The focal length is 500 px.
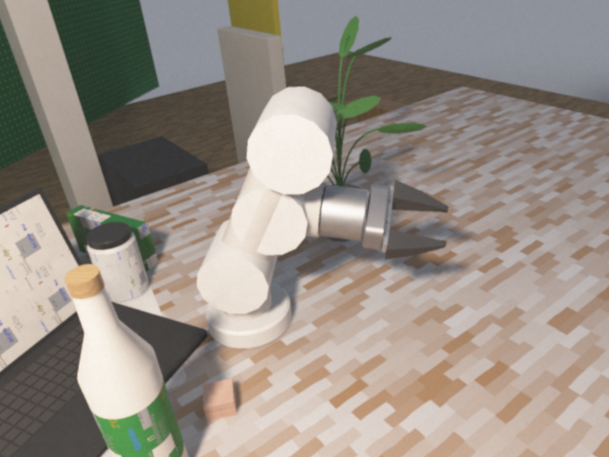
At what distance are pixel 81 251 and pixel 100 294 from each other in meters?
0.668

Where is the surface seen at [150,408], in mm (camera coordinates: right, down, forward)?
(-158, 184, 517)

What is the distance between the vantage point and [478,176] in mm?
1233

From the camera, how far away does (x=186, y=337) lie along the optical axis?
2.625 feet

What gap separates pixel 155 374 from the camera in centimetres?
51.8

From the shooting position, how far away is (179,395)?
715mm

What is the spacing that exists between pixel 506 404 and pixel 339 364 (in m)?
0.233

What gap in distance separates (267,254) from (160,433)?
0.284 meters

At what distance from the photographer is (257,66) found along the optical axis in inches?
88.88

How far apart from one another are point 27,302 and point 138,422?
1.289ft

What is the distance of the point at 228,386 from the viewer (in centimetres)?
68.7

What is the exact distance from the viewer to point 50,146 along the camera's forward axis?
7.769ft

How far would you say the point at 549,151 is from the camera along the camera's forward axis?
4.341 ft

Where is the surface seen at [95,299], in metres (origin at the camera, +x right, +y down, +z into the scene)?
(-0.189, 0.065, 0.460)

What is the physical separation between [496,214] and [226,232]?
2.042 ft

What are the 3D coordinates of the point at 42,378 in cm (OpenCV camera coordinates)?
(-38.6, 22.1, 74.9)

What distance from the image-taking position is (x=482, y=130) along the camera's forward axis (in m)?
1.487
